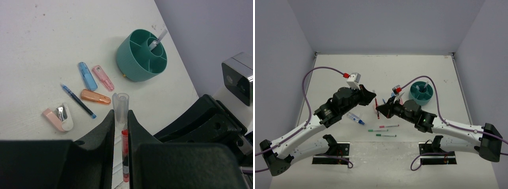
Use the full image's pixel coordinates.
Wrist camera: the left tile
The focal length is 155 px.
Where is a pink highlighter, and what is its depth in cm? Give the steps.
Position in the image: (103, 78)
Endpoints: (94, 66), (113, 90)
Apparent size = √((113 - 94)² + (90 - 66)²) = 31 px
Actual size ≈ 8.5 cm
Depth = focal length · actual size / apparent size = 155 · 8.5 / 31 = 42.5 cm
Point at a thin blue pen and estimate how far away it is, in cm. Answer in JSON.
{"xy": [77, 100], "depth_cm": 38.7}
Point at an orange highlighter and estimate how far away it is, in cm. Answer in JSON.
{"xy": [95, 97], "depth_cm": 41.1}
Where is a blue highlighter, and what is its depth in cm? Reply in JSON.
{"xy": [87, 75], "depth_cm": 41.4}
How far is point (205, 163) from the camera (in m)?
0.033
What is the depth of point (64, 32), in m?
0.426
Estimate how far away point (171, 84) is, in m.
0.630
